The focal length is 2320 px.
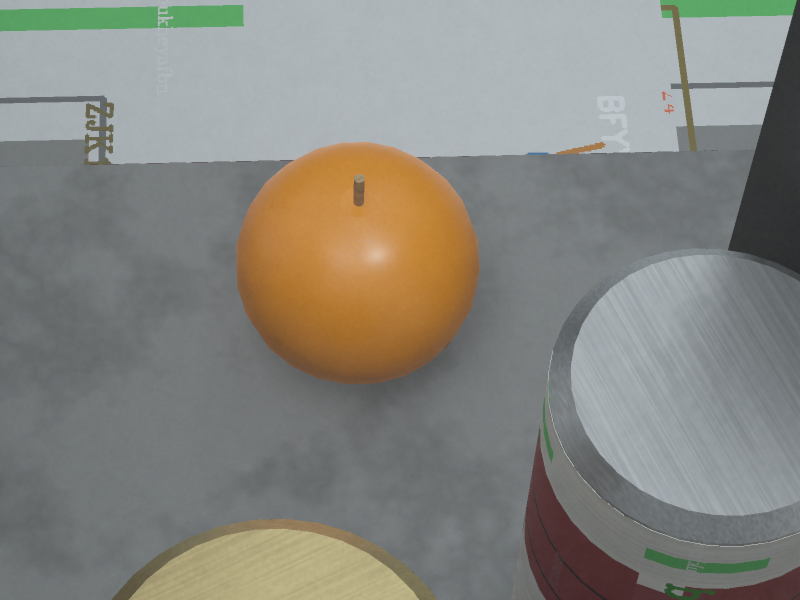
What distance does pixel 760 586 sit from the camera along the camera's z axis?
460 mm

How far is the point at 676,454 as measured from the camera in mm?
444

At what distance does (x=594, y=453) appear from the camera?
1.459 ft

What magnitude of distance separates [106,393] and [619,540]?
179 millimetres

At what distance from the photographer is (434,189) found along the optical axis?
0.56 meters

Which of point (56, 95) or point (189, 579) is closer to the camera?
point (189, 579)

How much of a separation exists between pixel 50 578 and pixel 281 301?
0.09 meters

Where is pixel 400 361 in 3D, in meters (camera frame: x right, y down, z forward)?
(0.000, 0.015, 0.561)

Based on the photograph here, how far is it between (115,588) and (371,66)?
0.17 metres

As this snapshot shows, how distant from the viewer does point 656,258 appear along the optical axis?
0.47m

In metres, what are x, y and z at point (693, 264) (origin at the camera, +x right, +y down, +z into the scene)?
(0.059, -0.007, 0.466)

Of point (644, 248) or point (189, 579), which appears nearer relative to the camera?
point (189, 579)

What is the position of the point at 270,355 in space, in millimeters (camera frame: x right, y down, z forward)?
(-33, 14, 593)

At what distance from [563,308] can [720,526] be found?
0.17 meters

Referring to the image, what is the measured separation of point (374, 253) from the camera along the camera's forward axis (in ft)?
1.79

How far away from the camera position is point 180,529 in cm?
56.7

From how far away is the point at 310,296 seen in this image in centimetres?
54.9

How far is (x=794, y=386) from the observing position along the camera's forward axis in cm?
45.3

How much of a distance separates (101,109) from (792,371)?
0.24 metres

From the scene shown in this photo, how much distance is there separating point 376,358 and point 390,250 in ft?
0.09
